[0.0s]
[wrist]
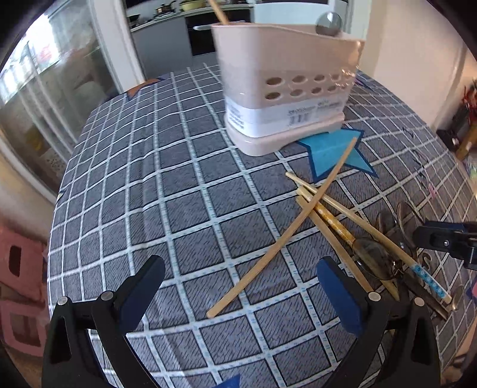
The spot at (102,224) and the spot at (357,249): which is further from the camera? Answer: The spot at (102,224)
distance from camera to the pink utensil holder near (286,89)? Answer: 13.1 centimetres
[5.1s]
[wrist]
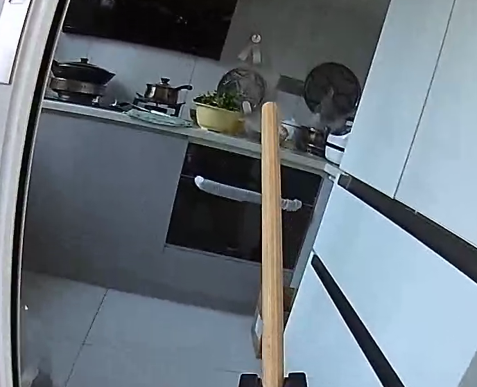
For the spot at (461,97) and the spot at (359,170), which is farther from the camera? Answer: The spot at (359,170)
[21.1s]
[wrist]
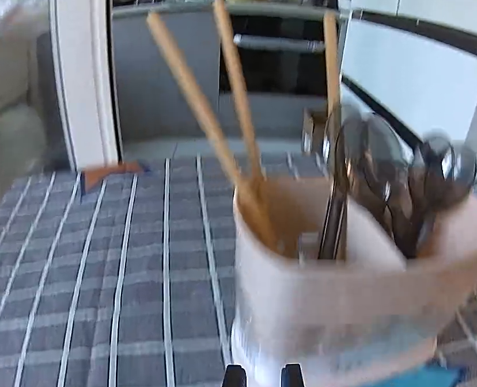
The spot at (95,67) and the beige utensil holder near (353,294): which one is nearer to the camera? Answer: The beige utensil holder near (353,294)
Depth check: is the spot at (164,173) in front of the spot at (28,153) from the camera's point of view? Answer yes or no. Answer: Yes
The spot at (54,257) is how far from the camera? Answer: 33.6 centimetres
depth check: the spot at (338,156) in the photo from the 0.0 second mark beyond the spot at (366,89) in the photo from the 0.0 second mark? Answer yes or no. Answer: No
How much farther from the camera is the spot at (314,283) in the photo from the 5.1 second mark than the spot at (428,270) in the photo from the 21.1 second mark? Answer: 114.3 centimetres
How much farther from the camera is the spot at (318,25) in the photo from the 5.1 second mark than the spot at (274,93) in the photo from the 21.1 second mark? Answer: 29.2 centimetres
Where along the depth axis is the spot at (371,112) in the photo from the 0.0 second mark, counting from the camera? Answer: 23.3 centimetres
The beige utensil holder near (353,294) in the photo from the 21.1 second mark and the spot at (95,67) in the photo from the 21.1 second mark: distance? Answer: 43.2 centimetres
